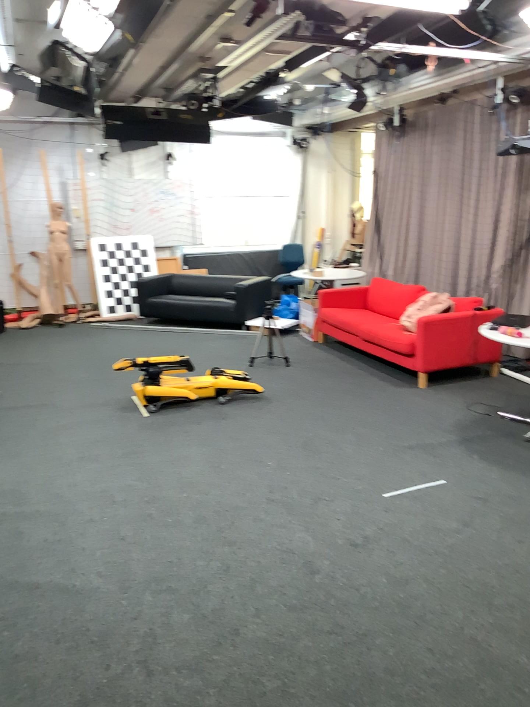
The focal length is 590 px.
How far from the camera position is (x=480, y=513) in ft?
10.3

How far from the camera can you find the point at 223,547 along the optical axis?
2854 millimetres

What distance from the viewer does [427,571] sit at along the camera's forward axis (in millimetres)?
2650

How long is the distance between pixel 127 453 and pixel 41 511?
0.82 meters

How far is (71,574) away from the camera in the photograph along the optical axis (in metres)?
2.65

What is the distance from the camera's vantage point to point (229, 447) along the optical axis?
4.04 meters

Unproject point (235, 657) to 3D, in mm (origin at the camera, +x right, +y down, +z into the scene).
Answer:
(-108, 1145, 2158)

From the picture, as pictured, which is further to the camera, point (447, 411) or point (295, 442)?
point (447, 411)

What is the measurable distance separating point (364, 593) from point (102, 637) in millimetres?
1079

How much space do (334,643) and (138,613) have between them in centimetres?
80

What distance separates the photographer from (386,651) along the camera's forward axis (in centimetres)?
218

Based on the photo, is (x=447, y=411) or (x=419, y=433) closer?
(x=419, y=433)

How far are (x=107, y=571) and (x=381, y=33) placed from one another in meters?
3.81

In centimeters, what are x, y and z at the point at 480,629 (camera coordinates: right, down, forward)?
(84, 111, 229)

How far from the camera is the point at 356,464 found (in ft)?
12.4

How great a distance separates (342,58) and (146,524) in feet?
12.9

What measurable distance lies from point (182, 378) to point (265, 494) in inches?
71.5

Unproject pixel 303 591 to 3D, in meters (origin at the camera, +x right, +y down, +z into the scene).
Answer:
(0.17, 1.05, 2.52)

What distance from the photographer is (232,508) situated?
127 inches

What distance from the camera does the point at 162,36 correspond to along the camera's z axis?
444 cm
